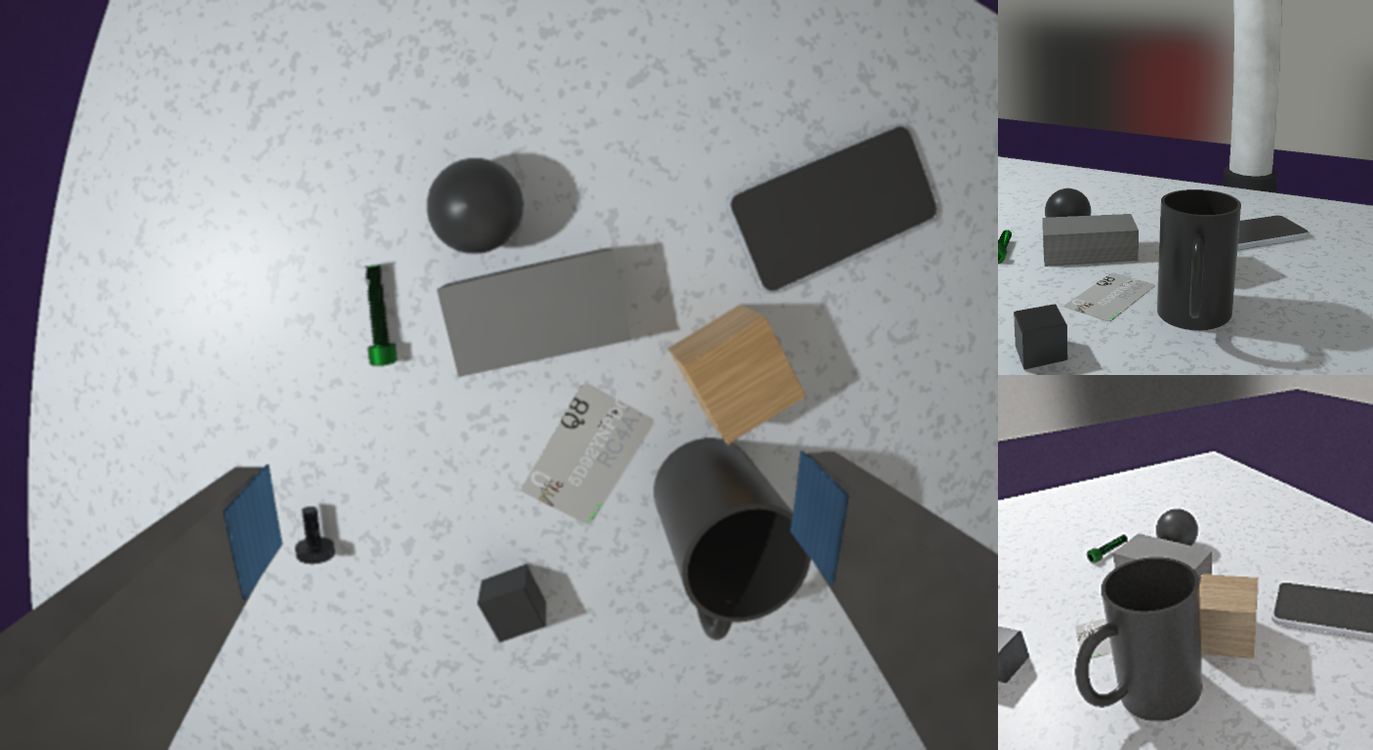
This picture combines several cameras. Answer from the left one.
Looking at the image, how far left or right of the fingertips is the ball near x=474, y=205?
Answer:
1.2 inches to the left.
From the tips of the fingers, how far forward along the approach axis is the card near x=586, y=454?
Answer:
About 12.2 inches.
From where the fingers are now, what move reaches the phone near x=832, y=208? Give all three directions.
Answer:
7.6 inches to the right, then 2.2 inches up, then 11.9 inches forward.
Figure out the three-component gripper-frame offset to the mug near x=740, y=546.
Answer:
5.4 inches to the right, then 6.4 inches down, then 10.7 inches forward.
In the left-right direction, how far is the bolt near x=377, y=321 from the fingers?
Answer:
3.8 inches to the left.
What's the sideways correction so the jaws line up with the card near x=586, y=454?
Answer:
1.5 inches to the right.
Along the gripper's pointing direction, would the block near x=533, y=311 lie beyond a 6 inches advance? Return a boolean.
Answer:
True
